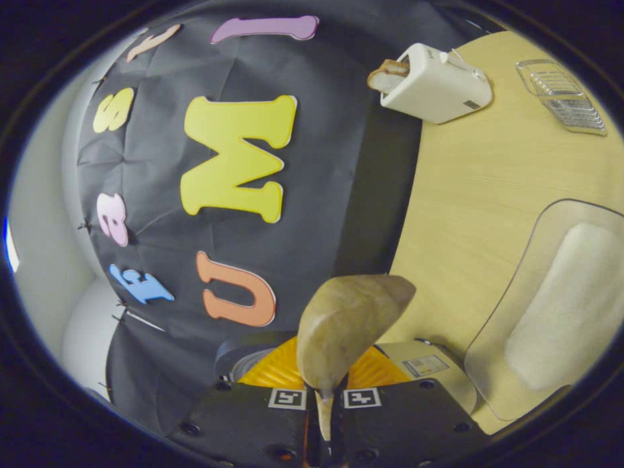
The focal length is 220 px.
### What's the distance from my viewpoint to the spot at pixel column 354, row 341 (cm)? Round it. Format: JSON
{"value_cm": 8}

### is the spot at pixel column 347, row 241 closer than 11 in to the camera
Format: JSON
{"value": false}

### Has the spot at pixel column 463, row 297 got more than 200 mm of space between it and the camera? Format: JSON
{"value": true}

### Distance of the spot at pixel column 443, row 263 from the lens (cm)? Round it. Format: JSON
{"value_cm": 39}

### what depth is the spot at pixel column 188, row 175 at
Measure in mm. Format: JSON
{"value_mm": 491}

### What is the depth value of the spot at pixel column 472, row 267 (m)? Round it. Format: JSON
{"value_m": 0.30}

